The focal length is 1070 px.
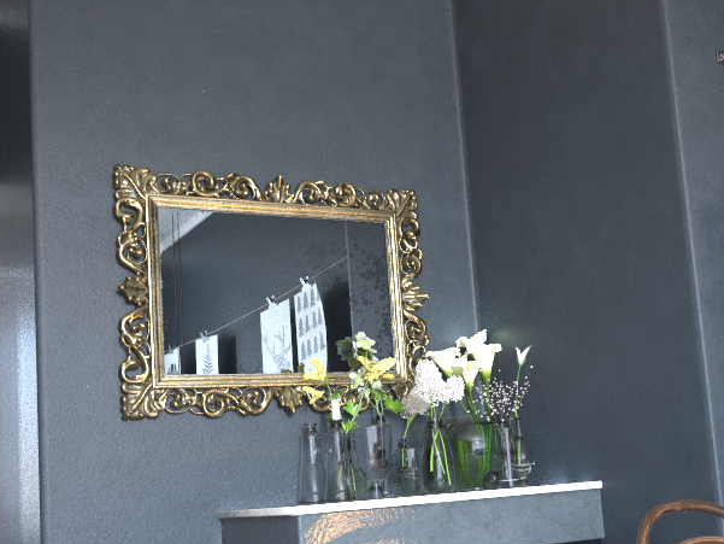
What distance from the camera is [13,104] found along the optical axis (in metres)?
3.57

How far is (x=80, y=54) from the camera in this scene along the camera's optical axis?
3380mm

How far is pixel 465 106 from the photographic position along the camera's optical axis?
394 cm

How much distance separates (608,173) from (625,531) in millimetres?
1066

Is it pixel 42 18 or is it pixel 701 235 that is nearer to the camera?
pixel 701 235

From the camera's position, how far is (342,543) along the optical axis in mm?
2765

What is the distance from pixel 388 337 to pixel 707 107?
129cm

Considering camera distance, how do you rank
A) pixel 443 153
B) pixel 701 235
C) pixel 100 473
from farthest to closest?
pixel 443 153, pixel 100 473, pixel 701 235

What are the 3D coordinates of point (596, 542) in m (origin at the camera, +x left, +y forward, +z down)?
(-0.71, 3.14, 0.81)

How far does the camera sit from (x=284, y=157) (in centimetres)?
361

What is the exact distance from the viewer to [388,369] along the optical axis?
11.8 ft

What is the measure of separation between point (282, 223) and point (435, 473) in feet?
3.13

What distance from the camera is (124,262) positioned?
326 cm

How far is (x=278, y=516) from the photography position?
9.32 feet

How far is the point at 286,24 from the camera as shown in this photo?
372 centimetres

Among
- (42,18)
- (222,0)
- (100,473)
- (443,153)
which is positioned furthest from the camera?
(443,153)

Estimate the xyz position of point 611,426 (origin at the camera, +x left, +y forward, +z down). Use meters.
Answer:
(-0.74, 3.13, 0.46)

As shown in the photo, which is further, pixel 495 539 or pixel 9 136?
pixel 9 136

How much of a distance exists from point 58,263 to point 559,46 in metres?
1.69

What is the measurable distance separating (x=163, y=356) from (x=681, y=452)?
1.54 meters

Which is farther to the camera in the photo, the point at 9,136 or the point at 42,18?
the point at 9,136

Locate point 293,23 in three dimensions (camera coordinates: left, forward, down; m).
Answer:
(0.23, 3.74, -0.84)

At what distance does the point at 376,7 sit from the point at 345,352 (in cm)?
127
